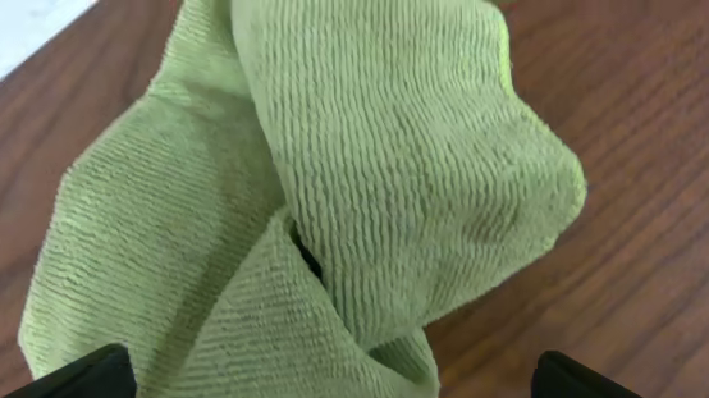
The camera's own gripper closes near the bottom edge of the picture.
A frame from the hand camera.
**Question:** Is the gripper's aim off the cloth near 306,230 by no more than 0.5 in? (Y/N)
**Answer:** N

